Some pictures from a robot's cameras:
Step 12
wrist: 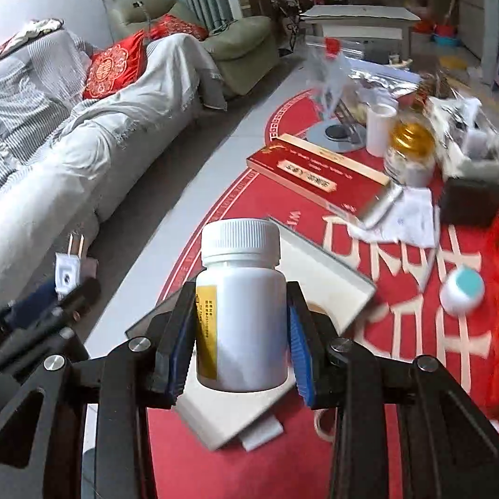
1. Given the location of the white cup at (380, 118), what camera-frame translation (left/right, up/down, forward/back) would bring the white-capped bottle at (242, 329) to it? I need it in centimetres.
right 26.8 cm, up 22.6 cm, forward 40.0 cm
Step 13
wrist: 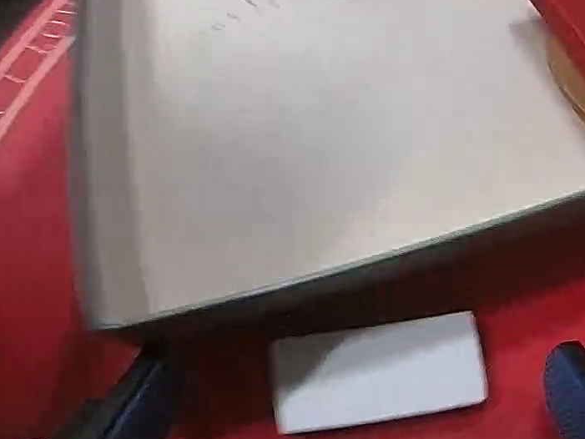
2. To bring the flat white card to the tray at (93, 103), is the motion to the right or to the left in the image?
left
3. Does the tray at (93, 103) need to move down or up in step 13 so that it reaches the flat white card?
down
